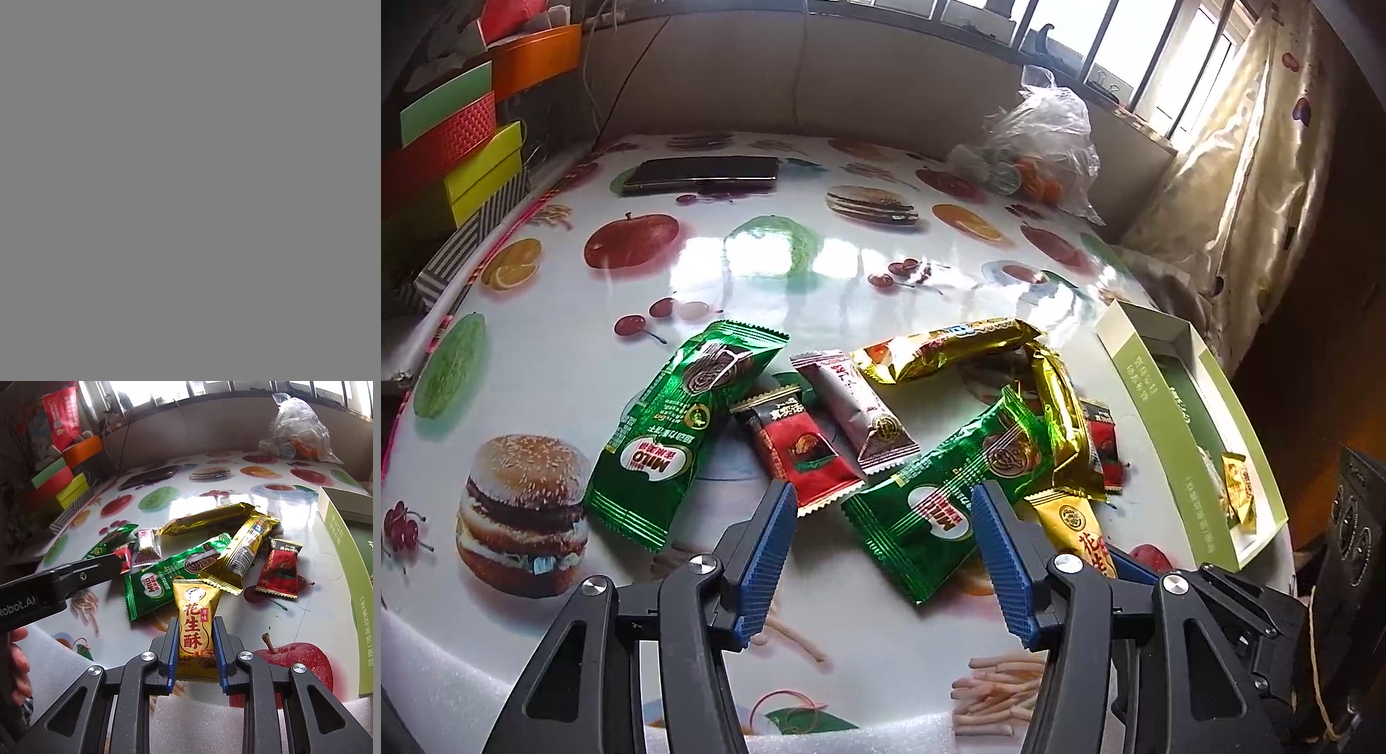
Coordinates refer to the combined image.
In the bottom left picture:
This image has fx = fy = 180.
Compute the depth of the green-and-white box at pixel x=335, y=536 in camera coordinates. [inches] Return JSON. Answer: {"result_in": 5.7}
what depth is the yellow peanut-candy packet at pixel x=196, y=608 at
[inches] Return JSON. Answer: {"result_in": 4.5}
Depth estimate for the spot at x=136, y=493, please. [inches] Return JSON. Answer: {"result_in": 14.9}
